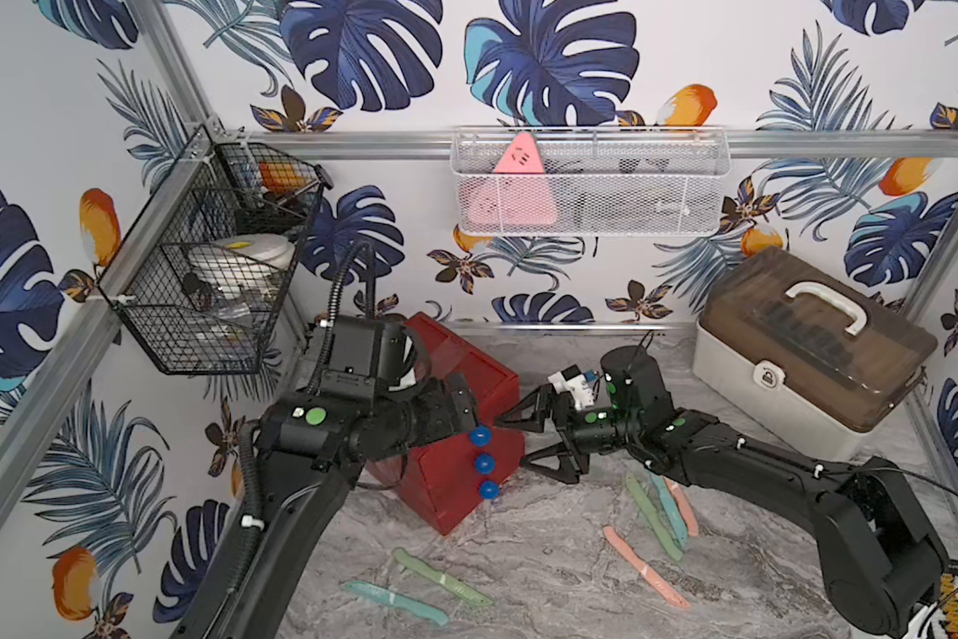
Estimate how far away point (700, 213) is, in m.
0.92
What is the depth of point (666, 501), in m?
0.99
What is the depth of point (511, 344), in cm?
122.2
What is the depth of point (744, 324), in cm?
100.6
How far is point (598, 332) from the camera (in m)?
1.27
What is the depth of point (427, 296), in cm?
122.8
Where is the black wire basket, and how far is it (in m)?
(202, 282), 0.841 m
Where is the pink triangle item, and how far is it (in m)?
(517, 200), 0.894 m
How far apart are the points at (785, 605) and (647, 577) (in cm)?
19.9
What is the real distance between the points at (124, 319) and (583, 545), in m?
0.66
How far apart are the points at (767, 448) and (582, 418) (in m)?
0.24
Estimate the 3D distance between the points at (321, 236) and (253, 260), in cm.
32.3
